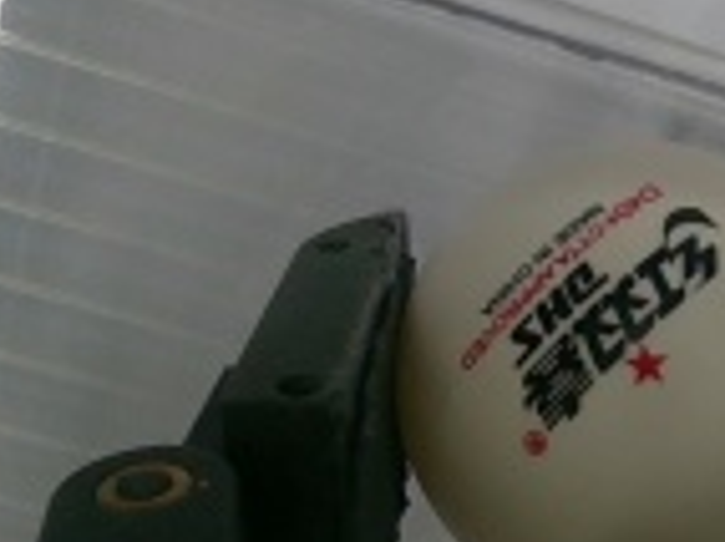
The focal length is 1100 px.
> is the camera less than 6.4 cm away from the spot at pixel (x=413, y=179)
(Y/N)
N.
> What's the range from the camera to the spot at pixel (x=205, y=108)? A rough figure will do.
15 cm.
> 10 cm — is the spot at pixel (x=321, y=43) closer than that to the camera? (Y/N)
N.
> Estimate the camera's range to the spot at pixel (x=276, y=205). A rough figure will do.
15 cm.
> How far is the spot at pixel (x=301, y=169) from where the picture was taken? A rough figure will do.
15 cm.
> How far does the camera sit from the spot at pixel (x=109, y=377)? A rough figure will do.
16 cm.
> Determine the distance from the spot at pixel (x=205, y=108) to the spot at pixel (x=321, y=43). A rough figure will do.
2 cm.
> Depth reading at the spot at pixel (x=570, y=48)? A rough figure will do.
15 cm.
